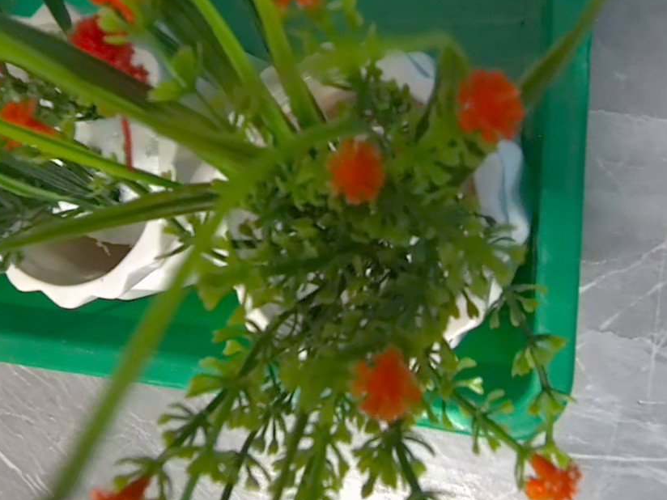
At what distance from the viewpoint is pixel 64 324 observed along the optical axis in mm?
230

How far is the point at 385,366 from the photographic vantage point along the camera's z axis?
0.068 meters

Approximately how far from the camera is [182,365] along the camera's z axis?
19.5cm

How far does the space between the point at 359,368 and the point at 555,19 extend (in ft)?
0.365

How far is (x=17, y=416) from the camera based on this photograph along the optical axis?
0.323 meters

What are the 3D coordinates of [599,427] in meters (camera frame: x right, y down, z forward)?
(0.105, 0.065, 0.203)

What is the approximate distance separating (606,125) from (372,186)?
15.0 cm

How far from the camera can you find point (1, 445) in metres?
0.330

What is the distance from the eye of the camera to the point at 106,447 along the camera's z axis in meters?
0.303

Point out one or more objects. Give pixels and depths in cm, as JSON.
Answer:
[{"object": "pot", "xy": [505, 176], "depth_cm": 13.6}]

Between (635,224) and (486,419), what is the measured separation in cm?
12.4

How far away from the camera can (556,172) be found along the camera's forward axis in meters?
0.139

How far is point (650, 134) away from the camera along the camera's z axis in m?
0.181

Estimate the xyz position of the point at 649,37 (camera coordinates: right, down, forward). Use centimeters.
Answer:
(11.4, -7.2, 17.7)
